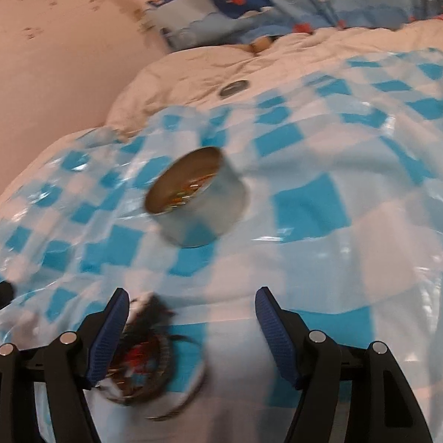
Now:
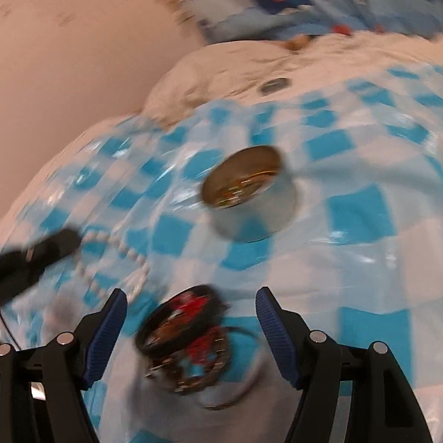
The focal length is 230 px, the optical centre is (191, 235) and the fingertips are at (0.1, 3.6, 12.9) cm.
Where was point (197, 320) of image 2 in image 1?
[135, 329]
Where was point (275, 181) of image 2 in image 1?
[214, 181]
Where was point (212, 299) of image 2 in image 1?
[155, 307]
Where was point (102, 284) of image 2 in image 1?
[63, 298]
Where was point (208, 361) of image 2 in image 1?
[149, 371]
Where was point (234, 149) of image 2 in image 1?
[181, 154]
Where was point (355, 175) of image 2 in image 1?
[304, 166]
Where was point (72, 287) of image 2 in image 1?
[36, 304]
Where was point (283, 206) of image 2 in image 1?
[228, 207]
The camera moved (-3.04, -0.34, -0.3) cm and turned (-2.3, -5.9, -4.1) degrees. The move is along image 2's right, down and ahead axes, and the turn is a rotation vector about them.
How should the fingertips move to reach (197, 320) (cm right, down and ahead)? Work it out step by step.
Same point in image 1: (135, 329)
Lens distortion: too large to triangulate
Estimated depth ~ 14.9 cm
Right of the camera ~ 0.4 cm
Down from the camera ~ 5.8 cm
Offset = (right, down, depth) - fingertips = (0.4, 5.8, 14.9) - (0.1, 3.6, 12.9) = (0.3, 2.2, 2.0) cm
If I closed now, would that point be between the fingertips? no
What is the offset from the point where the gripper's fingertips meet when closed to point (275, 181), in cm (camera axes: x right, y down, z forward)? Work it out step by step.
Same point in image 1: (214, 181)
Lens distortion: too large to triangulate
Estimated depth ~ 17.9 cm
Right of the camera ~ 7.0 cm
Down from the camera ~ -4.5 cm
Offset = (right, down, depth) - fingertips = (7.0, -4.5, 17.9) - (0.1, 3.6, 12.9) = (6.9, -8.1, 5.0) cm
If I closed now, would that point be between the fingertips? no
